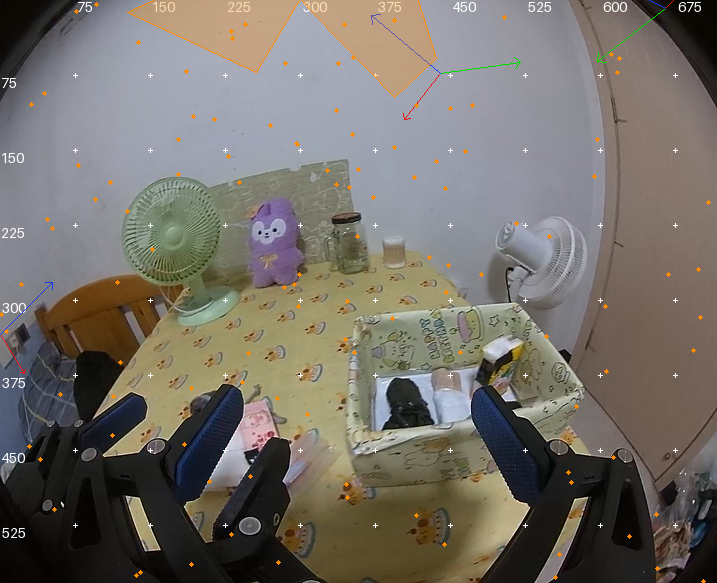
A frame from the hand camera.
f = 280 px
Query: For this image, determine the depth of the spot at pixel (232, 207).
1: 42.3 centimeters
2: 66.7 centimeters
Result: 2
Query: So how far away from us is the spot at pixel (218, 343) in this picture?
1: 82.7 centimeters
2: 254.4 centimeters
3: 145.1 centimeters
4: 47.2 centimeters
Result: 4
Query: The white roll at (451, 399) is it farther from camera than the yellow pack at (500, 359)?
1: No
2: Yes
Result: 2
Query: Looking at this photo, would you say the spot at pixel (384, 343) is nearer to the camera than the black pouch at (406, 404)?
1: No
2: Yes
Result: 1
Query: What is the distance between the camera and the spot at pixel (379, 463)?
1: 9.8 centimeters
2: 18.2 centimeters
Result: 2
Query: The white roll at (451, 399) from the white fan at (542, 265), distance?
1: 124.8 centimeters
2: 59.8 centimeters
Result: 2
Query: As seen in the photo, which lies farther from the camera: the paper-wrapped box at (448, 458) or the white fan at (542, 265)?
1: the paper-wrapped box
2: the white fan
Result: 2
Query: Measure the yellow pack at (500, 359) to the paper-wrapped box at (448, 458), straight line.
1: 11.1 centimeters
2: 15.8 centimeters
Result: 1
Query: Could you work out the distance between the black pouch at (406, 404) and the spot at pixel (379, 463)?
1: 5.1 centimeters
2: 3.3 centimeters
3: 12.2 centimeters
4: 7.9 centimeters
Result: 4
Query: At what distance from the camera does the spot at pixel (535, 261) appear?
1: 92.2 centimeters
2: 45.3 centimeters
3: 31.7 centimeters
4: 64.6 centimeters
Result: 4
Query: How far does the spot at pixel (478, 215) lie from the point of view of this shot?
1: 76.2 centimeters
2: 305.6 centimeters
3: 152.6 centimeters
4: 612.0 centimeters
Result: 1
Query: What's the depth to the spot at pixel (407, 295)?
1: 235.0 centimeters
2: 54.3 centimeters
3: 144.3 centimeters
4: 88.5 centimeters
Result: 2
